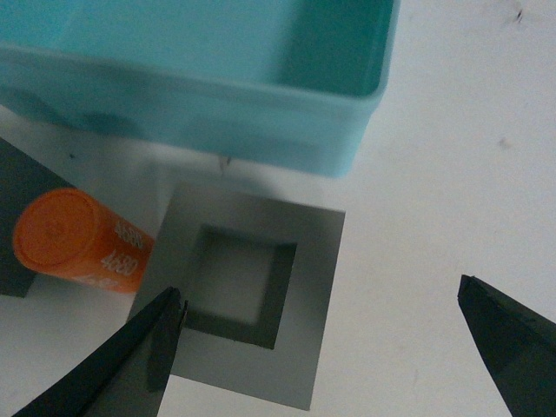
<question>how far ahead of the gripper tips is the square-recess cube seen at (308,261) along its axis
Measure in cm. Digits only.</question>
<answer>4.9</answer>
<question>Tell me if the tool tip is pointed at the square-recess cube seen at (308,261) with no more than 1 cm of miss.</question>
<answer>nope</answer>
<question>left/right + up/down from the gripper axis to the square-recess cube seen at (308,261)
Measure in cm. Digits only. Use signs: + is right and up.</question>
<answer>(0.6, -2.7)</answer>
